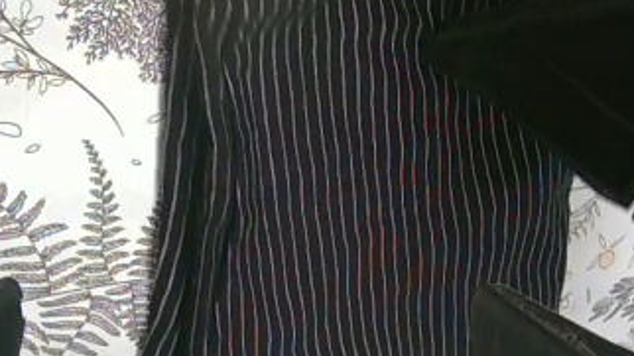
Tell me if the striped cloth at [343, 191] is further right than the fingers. yep
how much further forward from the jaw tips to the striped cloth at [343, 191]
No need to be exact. 9 centimetres
